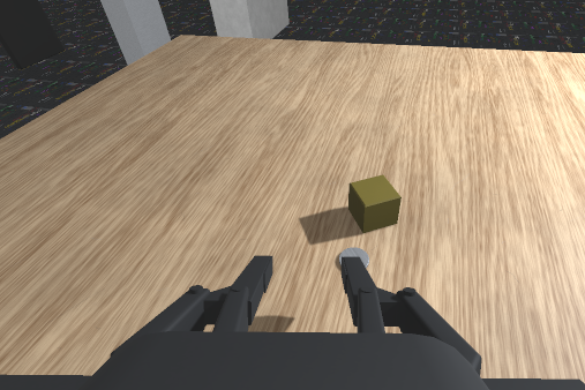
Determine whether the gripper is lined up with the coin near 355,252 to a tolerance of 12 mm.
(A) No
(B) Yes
A
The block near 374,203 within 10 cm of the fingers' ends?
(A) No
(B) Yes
B
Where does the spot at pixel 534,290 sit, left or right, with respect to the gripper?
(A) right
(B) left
A
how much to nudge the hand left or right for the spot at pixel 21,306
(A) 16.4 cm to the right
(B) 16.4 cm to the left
B
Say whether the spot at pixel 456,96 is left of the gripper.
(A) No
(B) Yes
A
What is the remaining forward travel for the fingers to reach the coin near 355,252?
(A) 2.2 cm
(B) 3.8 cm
B
